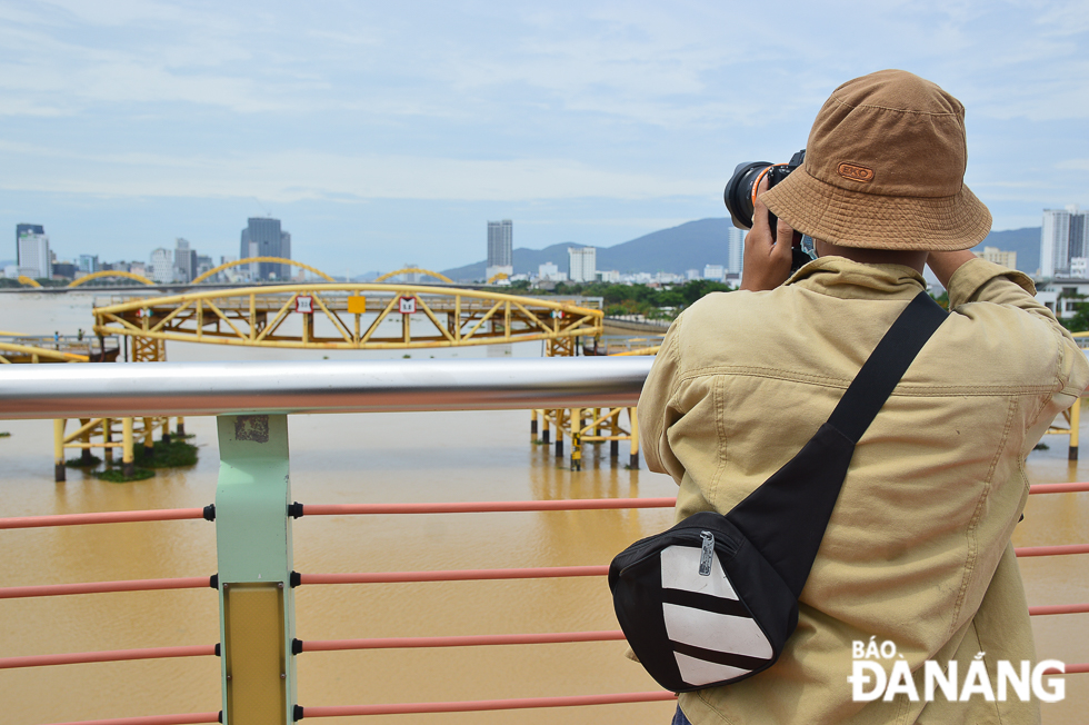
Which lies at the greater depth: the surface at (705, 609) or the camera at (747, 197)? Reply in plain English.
Of the surface at (705, 609) and the camera at (747, 197), the more distant from the viewpoint is the camera at (747, 197).
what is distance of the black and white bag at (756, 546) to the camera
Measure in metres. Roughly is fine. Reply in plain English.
The distance from the camera to the black and white bag at (756, 546) is 1.15 m.
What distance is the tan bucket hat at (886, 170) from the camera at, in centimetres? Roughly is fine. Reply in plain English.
Seen from the camera, the tan bucket hat at (886, 170) lies at a depth of 120 cm.
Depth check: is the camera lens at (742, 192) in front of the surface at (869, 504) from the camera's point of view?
no
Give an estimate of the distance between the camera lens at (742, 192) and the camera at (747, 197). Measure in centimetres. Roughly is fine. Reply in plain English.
The camera lens at (742, 192) and the camera at (747, 197) sit about 2 cm from each other.
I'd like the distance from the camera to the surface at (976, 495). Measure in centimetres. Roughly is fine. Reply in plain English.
The surface at (976, 495) sits 116 cm from the camera.
